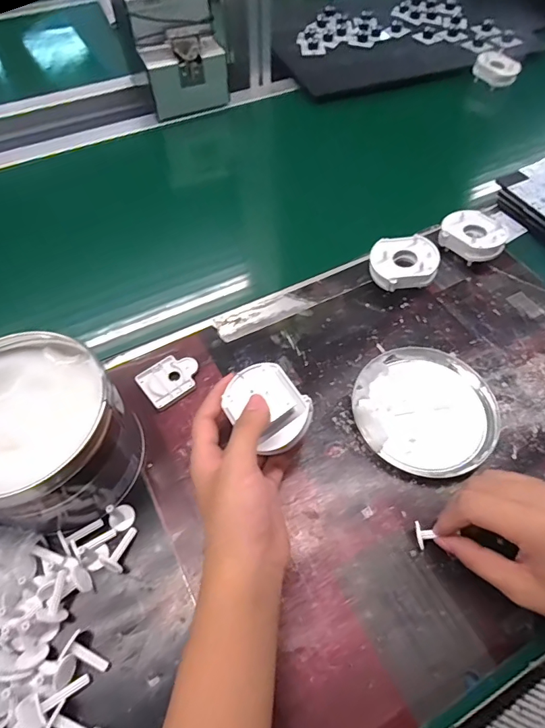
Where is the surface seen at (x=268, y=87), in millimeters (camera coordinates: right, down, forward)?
(-7, -486, 763)

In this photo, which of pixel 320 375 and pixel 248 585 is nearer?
pixel 248 585

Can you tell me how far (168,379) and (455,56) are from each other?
31.48 inches

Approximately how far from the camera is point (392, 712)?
0.290 m

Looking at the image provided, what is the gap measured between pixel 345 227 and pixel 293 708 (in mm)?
945

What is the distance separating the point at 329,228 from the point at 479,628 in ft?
2.918

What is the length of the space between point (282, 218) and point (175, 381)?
0.702 meters

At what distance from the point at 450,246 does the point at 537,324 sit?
12.8cm

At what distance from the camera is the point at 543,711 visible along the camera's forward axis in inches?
16.75

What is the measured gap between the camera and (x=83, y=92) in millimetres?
772

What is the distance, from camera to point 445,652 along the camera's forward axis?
0.305 meters

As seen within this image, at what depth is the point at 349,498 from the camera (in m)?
0.363

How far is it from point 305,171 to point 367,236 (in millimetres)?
220

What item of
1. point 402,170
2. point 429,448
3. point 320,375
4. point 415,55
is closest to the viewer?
point 429,448

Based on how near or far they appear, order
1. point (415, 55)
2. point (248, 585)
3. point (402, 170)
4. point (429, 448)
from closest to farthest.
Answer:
point (248, 585)
point (429, 448)
point (415, 55)
point (402, 170)

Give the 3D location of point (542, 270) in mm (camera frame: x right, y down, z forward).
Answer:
(313, -108, 500)

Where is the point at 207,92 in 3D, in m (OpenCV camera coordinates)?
(-0.103, -0.427, 0.682)

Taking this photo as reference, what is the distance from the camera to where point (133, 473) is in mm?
375

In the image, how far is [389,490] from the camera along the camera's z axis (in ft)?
1.201

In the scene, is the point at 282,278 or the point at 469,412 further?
the point at 282,278

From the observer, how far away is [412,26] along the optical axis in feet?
2.791

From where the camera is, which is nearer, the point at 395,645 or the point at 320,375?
the point at 395,645

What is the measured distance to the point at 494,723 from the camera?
44.2cm
